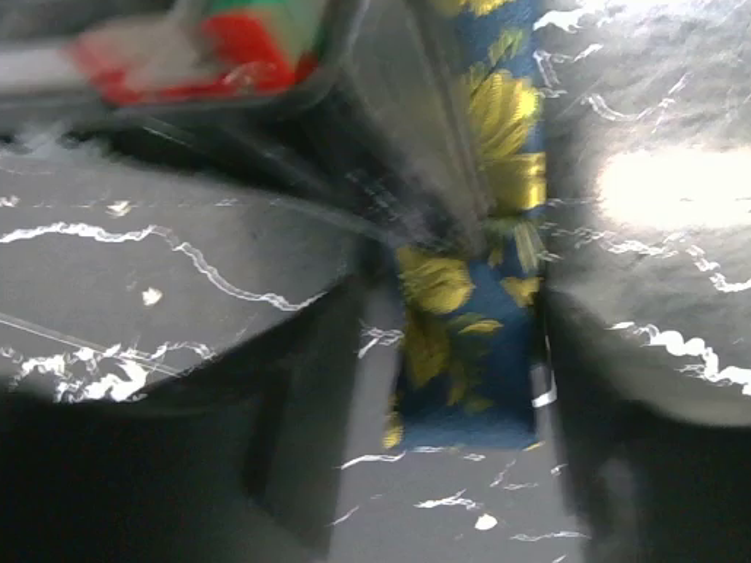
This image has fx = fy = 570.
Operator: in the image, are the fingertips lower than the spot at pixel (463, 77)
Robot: yes
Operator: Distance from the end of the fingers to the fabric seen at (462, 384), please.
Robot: about 3.2 centimeters
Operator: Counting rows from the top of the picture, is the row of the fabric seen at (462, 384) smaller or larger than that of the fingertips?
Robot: larger
